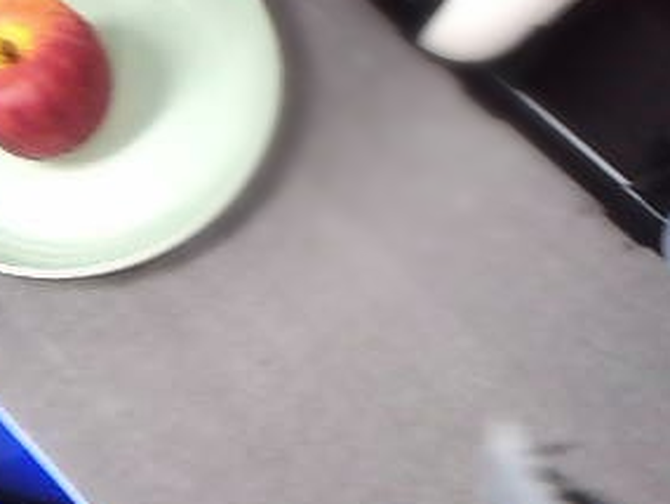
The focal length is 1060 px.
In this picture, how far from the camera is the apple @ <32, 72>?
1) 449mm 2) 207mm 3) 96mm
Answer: 1)
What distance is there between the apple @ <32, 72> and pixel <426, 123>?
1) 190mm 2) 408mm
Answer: 1)
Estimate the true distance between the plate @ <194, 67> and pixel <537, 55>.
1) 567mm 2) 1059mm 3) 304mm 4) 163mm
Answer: 4)
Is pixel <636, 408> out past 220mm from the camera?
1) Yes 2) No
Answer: 1)
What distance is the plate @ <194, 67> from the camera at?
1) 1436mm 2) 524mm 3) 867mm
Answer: 2)
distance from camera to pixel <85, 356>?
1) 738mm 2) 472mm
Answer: 2)
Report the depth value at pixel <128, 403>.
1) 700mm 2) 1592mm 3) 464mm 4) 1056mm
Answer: 3)
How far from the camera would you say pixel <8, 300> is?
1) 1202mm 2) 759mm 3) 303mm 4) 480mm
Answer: 4)
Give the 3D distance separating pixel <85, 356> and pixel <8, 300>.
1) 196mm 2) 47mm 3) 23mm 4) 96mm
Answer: 2)
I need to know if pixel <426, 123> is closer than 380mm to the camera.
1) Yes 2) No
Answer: 2)
